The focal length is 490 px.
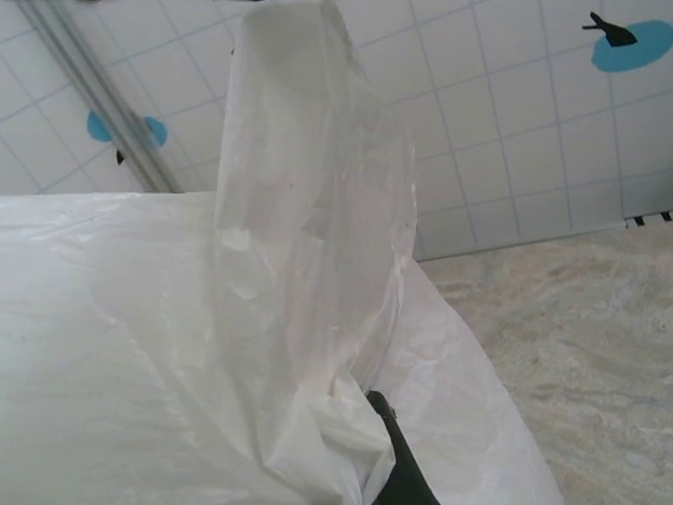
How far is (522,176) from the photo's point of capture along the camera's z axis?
2.132ft

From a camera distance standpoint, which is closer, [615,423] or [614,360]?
[615,423]

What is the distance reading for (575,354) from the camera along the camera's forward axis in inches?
18.23

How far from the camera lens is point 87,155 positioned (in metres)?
0.68

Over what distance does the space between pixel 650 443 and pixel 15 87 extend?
2.510ft

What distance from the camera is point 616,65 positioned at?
0.54 meters

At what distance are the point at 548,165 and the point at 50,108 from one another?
0.66 m

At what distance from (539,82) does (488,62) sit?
6.6 centimetres

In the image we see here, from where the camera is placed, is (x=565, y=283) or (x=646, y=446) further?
(x=565, y=283)

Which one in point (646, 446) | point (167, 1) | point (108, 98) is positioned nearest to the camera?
point (646, 446)

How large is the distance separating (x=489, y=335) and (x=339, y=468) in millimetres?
489

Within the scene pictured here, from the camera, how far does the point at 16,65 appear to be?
0.61 m

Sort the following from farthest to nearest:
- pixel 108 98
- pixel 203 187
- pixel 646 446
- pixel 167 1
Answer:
pixel 203 187 → pixel 108 98 → pixel 167 1 → pixel 646 446

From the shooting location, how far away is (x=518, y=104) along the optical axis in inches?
23.43

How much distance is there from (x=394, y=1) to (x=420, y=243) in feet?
1.13

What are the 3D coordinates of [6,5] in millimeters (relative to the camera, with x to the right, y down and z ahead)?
(-408, -306, 608)

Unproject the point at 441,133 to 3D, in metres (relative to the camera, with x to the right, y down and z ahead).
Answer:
(0.139, -0.157, 0.639)

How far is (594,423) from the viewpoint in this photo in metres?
0.40

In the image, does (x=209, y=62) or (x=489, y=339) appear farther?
(x=209, y=62)

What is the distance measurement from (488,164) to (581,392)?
331mm

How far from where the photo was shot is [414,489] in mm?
60

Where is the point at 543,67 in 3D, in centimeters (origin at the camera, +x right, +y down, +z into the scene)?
(24.4, -21.8, 56.3)

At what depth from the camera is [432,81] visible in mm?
602
